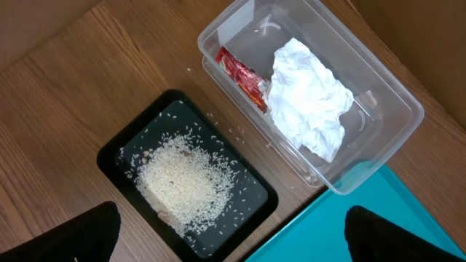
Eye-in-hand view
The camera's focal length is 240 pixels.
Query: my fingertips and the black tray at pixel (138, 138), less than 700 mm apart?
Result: yes
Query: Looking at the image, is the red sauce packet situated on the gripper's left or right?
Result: right
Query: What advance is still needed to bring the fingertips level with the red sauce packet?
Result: 354 mm
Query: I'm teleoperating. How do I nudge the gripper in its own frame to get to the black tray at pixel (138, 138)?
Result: left 174 mm, down 128 mm, forward 309 mm
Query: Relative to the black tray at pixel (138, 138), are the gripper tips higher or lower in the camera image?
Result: lower
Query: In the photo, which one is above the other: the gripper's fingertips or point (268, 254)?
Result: the gripper's fingertips
